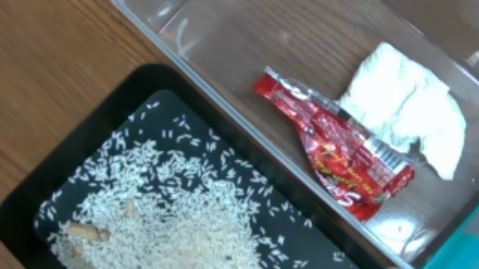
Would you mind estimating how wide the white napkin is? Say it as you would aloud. six centimetres
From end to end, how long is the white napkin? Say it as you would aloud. ten centimetres
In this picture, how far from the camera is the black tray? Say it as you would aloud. forty-one centimetres
